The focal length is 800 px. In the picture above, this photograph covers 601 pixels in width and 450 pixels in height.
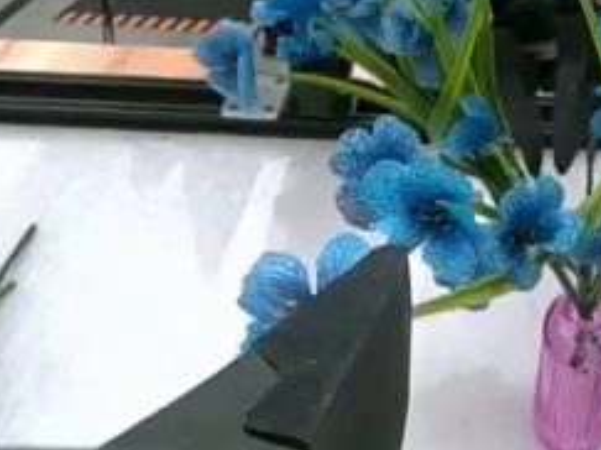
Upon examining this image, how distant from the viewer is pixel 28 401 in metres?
0.495

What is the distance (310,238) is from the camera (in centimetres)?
60.2

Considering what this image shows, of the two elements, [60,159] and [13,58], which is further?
[13,58]

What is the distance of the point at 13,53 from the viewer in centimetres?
86.1

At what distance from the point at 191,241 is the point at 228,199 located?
0.058 metres

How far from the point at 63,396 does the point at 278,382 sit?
453mm

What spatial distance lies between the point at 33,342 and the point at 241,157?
0.236 metres

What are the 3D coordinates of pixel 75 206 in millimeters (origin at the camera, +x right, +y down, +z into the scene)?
(-167, -16, 650)

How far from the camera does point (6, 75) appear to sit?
0.809 m

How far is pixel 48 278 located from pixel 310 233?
18.0cm

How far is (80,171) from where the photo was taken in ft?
2.260

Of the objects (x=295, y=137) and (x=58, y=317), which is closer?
(x=58, y=317)

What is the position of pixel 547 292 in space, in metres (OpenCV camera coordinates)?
(0.169, 0.047, 0.533)

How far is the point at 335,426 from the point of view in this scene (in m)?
0.068

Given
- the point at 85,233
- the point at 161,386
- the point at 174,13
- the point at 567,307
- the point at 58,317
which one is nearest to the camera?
the point at 567,307

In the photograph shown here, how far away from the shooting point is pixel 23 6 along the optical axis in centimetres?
332.8

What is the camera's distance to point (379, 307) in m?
0.085

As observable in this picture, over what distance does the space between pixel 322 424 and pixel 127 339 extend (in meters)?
0.480

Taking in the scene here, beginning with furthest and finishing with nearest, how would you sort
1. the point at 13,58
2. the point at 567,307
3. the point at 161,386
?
the point at 13,58 > the point at 161,386 > the point at 567,307

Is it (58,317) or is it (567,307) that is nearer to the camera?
(567,307)

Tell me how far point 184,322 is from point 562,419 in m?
0.246

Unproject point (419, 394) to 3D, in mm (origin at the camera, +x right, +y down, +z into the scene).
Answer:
(71, 99, 474)

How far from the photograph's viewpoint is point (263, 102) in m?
0.740
